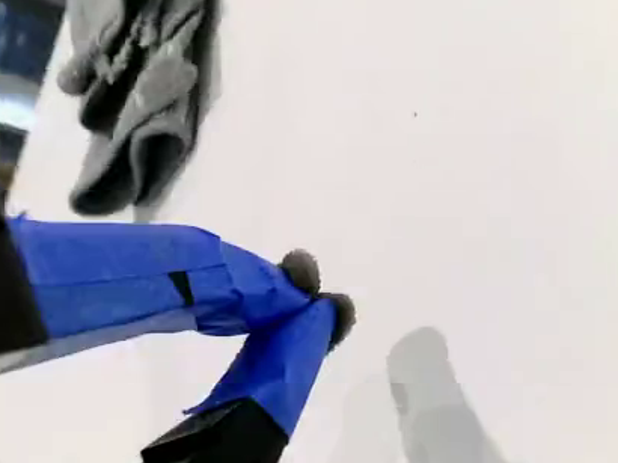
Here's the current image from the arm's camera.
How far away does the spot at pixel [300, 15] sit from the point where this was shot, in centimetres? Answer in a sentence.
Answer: The estimated depth of the spot at pixel [300, 15] from the camera is 23.6 centimetres.
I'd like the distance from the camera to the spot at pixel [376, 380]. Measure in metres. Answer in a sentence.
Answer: Relative to the camera, the spot at pixel [376, 380] sits at a depth of 0.162 metres.
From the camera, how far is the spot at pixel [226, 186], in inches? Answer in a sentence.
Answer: The depth of the spot at pixel [226, 186] is 10.1 inches.
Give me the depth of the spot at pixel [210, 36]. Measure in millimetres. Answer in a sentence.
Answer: Seen from the camera, the spot at pixel [210, 36] lies at a depth of 306 millimetres.
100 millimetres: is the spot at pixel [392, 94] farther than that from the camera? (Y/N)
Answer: Y.
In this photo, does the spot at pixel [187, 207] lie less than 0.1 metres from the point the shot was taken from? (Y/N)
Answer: N.
